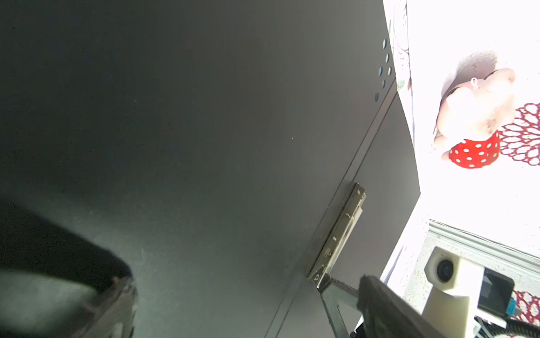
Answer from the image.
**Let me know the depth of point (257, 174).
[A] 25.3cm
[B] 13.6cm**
[B]

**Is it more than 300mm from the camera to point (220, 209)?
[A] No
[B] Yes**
[A]

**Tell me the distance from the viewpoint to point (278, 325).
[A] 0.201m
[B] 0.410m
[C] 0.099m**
[A]

